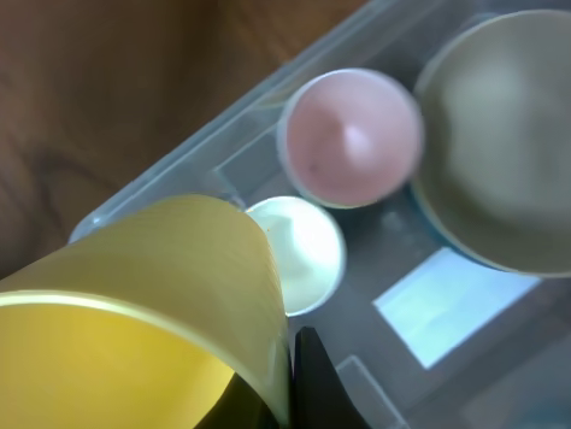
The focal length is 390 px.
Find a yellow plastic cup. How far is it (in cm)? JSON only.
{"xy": [74, 372], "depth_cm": 11.5}
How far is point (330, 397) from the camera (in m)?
0.06
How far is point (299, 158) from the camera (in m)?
0.23
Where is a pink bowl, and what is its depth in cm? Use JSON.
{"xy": [352, 122], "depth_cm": 23.0}
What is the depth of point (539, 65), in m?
0.28
